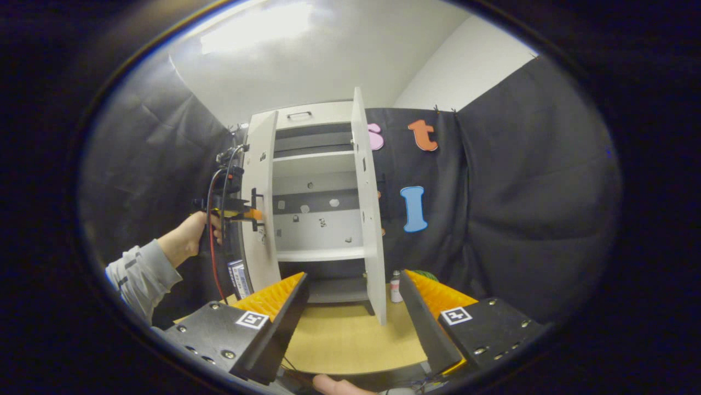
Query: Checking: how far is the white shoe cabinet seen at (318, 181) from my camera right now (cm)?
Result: 96.0 cm
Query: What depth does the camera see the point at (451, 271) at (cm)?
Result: 104.8 cm
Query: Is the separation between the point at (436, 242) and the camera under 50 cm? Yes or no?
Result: No
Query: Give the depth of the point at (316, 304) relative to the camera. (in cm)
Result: 75.2 cm
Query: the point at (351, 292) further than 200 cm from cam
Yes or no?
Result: No
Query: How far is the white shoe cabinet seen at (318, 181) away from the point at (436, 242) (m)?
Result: 0.867 m
